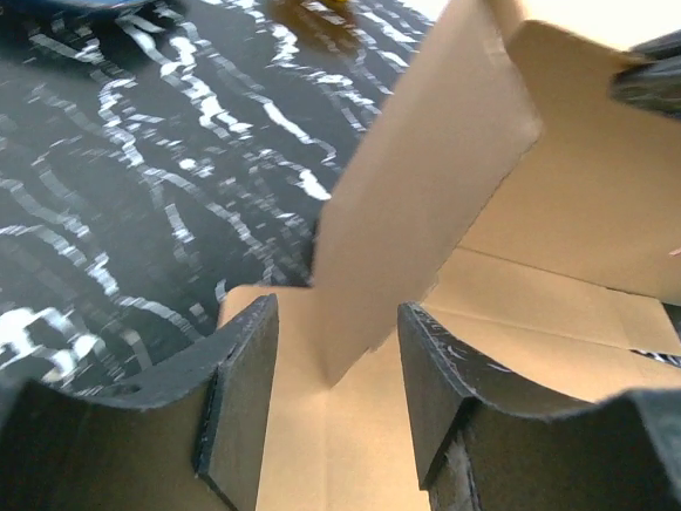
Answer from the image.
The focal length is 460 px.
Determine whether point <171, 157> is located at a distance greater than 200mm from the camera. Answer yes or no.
Yes

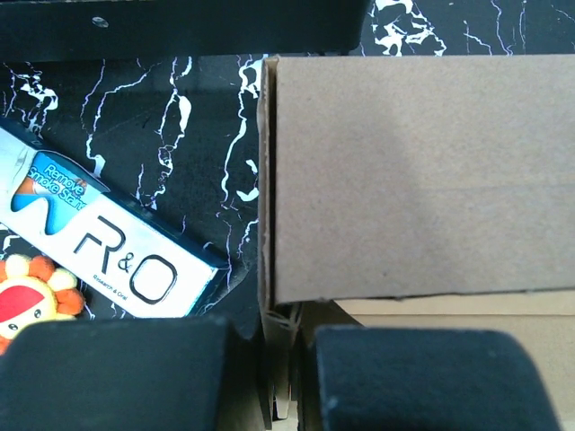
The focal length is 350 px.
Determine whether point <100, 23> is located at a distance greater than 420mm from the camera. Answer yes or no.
No

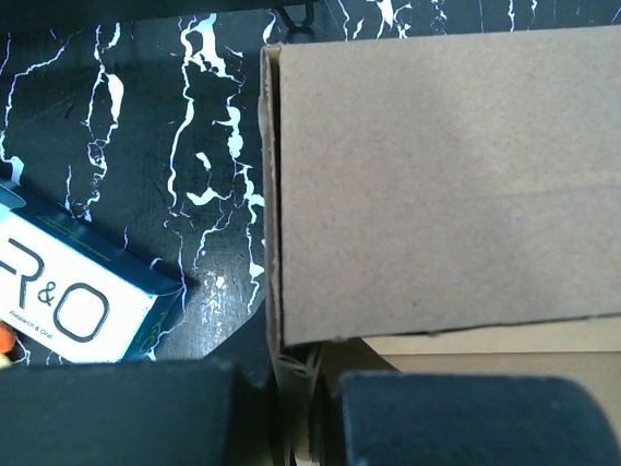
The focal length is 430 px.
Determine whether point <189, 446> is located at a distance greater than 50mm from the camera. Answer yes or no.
No

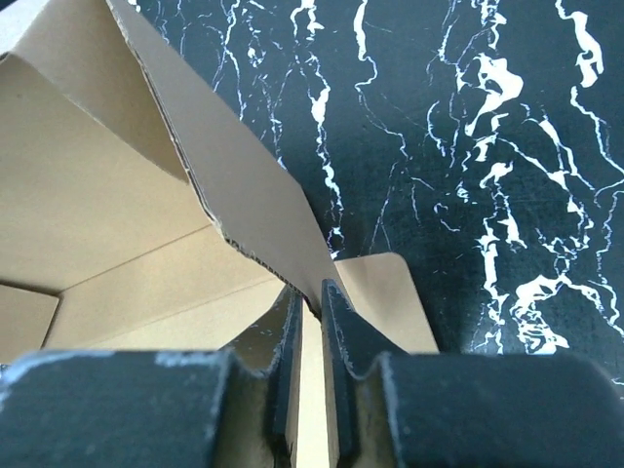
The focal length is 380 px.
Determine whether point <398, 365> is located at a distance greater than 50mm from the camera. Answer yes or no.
No

